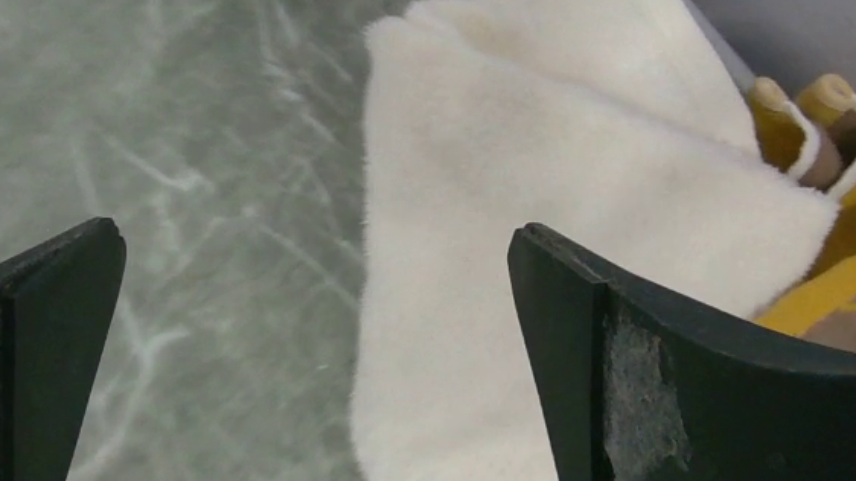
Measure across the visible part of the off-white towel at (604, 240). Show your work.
Actual span ≈ 16.1 cm
Edge pixels: (365, 230), (819, 249)
Span in pixels = √((819 - 365)² + (249 - 230)²) = 454 px
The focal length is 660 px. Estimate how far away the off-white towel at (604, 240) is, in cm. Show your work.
Distance from the camera = focal length × actual span / span in pixels = 660 × 16.1 / 454 = 23.4 cm
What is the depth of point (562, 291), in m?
0.113
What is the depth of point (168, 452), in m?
0.258
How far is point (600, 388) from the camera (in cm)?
9.7
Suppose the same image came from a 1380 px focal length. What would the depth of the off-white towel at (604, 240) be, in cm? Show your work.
Distance from the camera = focal length × actual span / span in pixels = 1380 × 16.1 / 454 = 48.9 cm
